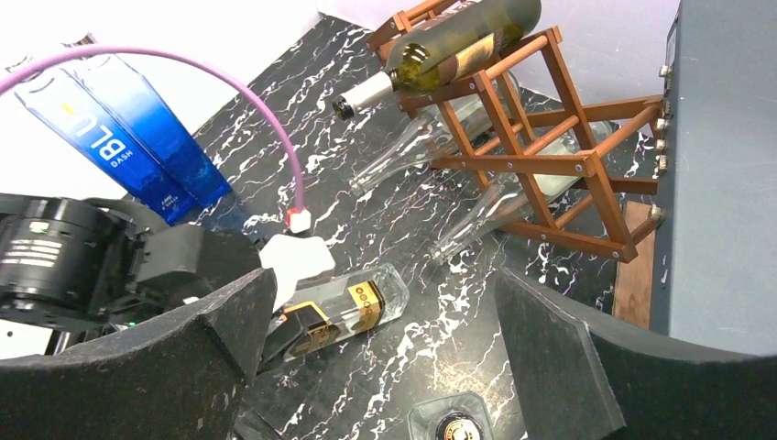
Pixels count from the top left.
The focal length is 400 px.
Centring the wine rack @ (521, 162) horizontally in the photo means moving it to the left.
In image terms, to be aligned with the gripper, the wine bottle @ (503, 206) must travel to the left.
